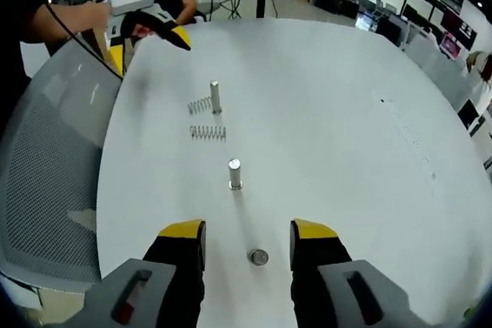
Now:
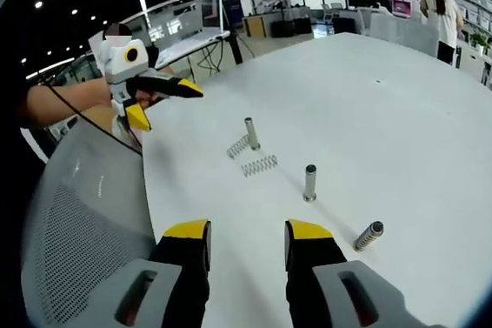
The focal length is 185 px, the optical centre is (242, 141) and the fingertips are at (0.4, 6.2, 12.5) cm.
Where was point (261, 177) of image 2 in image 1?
[204, 144]
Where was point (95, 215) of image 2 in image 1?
[64, 127]
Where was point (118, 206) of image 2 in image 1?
[87, 122]
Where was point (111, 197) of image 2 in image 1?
[83, 113]
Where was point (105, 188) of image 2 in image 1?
[80, 103]
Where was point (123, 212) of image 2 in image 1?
[90, 128]
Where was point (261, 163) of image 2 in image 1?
[210, 130]
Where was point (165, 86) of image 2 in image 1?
[160, 28]
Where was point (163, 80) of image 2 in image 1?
[161, 21]
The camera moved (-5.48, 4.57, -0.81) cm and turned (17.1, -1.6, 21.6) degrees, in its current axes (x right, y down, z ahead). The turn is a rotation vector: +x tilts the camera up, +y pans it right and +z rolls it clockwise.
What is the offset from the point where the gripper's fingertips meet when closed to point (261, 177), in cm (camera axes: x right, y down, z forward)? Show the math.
Same point in image 1: (204, 144)
Lens distortion: small
Corrected for the turn = (204, 144) rotated by (-17.1, 1.6, -21.6) degrees = (222, 214)
Parallax in x = 222 - 261 = -39 px
Pixels from centre = 222 - 242 = -20 px
Depth = (focal length · move right - pixels from centre · move ahead) / parallax = (185 · (-5.48) - (-20) · (-0.81)) / (-39) = (-1013.8 - 16.2) / (-39) = -1030 / (-39) = 26.4 cm
Right of the camera = (x - centre x) · depth / focal length = (261 - 242) · 26.4 / 185 = 2.7 cm
Down from the camera = (y - centre y) · depth / focal length = (177 - 141) · 26.4 / 185 = 5.1 cm
Offset = (right, down, depth) - fingertips = (2.7, 5.1, 26.4) - (0.4, 6.2, 12.5) = (2.3, -1.1, 13.9) cm
Between the fingers? no
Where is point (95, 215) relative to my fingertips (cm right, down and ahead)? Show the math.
Same point in image 1: (64, 127)
Lens distortion: too large to triangulate
Depth by eye ≈ 18.6 cm
Right of the camera ≈ -21.2 cm
Down from the camera ≈ 10.6 cm
Offset = (right, down, depth) - fingertips = (-21.2, 10.6, 18.6) - (0.4, 6.2, 12.5) = (-21.6, 4.4, 6.1) cm
Between the fingers? no
